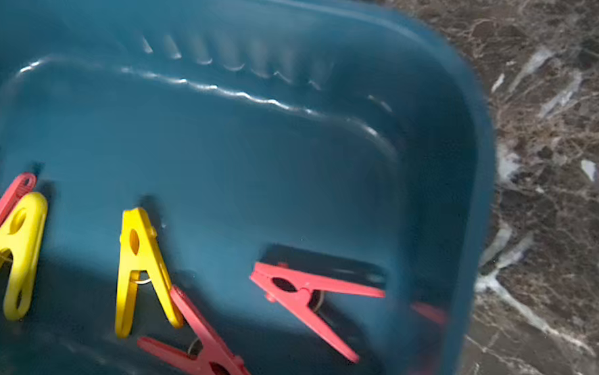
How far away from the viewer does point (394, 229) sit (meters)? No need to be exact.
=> Its depth is about 0.22 m.
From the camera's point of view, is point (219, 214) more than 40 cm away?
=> No
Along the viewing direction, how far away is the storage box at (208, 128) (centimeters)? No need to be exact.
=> The storage box at (208, 128) sits about 23 cm away.
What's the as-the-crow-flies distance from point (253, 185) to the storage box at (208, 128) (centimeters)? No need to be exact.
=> Roughly 4 cm in a straight line.
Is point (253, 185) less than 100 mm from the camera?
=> No
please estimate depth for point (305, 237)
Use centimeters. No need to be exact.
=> 22 cm or so.
